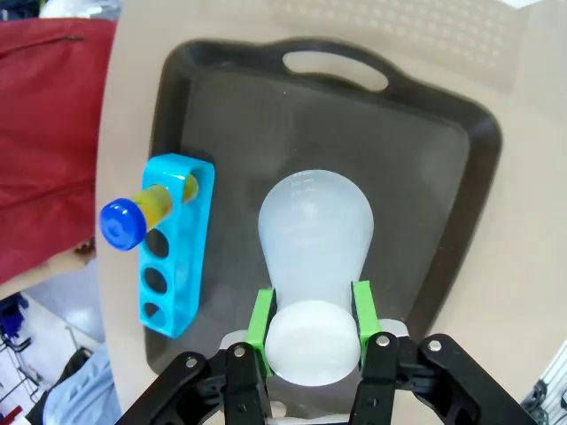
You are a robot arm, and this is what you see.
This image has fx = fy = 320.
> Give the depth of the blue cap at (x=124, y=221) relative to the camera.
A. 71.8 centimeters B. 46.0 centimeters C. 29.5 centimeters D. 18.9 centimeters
D. 18.9 centimeters
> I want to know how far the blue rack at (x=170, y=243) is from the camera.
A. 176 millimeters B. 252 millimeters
B. 252 millimeters
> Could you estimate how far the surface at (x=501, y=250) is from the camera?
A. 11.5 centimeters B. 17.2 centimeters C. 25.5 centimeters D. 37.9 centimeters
C. 25.5 centimeters
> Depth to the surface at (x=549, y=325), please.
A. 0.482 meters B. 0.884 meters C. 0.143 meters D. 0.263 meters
D. 0.263 meters
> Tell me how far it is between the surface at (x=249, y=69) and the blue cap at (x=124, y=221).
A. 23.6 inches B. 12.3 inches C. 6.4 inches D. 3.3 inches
C. 6.4 inches
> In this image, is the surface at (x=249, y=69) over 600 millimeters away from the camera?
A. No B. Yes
A. No
